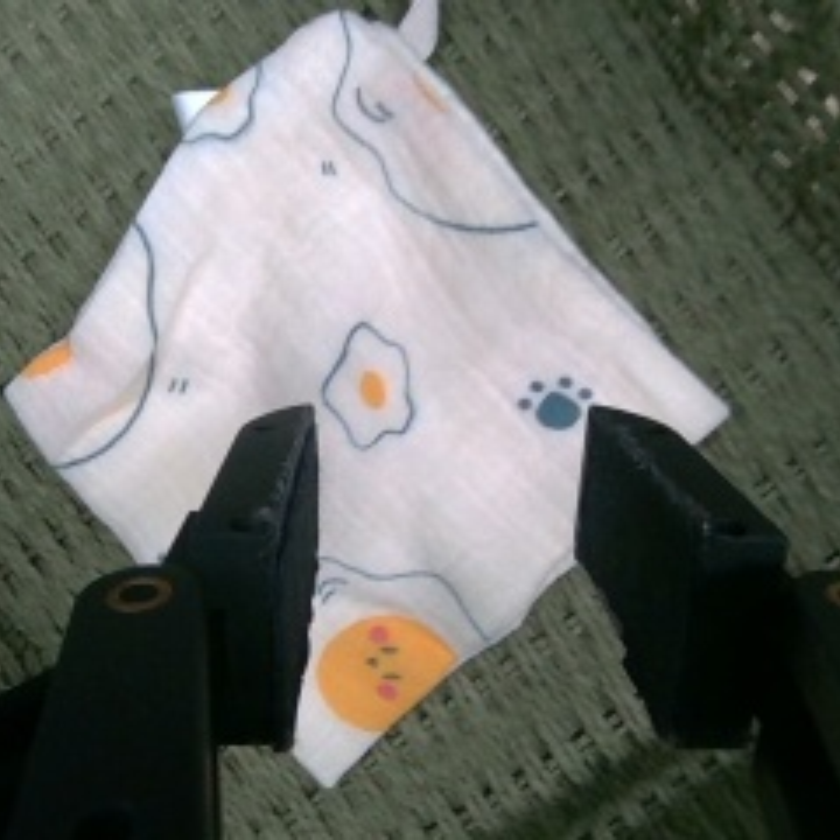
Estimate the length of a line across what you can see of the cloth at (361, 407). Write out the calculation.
True size ≈ 14.7 cm
Endpoints: (163, 177), (530, 604)
Size in the image = √((530 - 163)² + (604 - 177)²) = 563 px
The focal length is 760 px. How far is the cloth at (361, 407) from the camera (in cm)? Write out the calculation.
Distance from the camera = focal length · true size / size in the image = 760 · 14.7 / 563 = 19.8 cm
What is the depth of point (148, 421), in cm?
20.9
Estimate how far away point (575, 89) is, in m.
0.214
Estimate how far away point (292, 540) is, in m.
0.085
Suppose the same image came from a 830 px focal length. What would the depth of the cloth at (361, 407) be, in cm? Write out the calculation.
Distance from the camera = focal length · true size / size in the image = 830 · 14.7 / 563 = 21.7 cm
